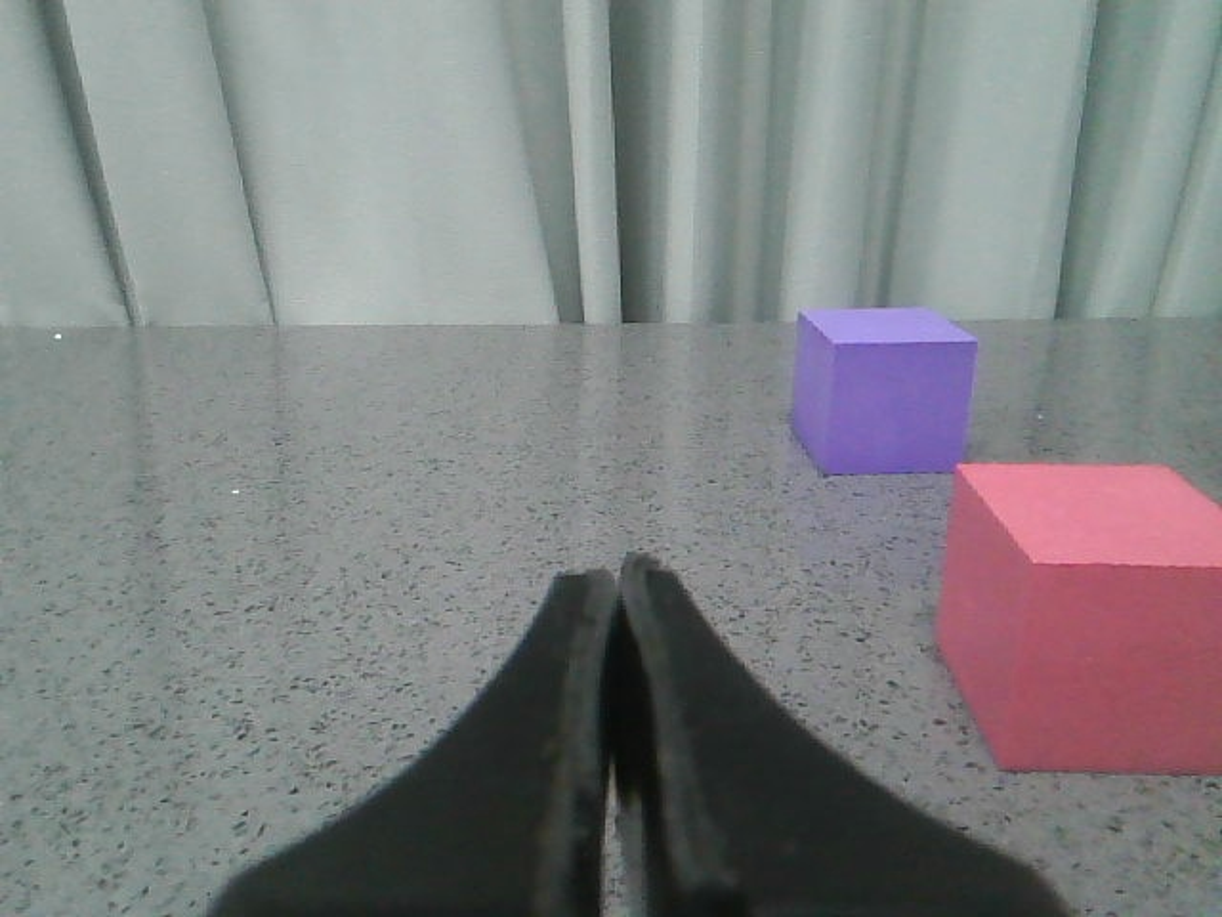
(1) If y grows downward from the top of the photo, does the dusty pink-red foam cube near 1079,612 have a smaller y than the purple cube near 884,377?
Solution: no
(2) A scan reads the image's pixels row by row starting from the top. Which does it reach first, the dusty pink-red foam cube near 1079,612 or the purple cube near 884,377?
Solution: the purple cube
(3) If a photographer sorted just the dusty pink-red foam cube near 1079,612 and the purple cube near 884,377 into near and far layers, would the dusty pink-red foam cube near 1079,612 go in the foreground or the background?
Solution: the foreground
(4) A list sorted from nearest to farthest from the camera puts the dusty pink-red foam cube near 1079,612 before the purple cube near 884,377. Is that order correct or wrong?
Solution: correct
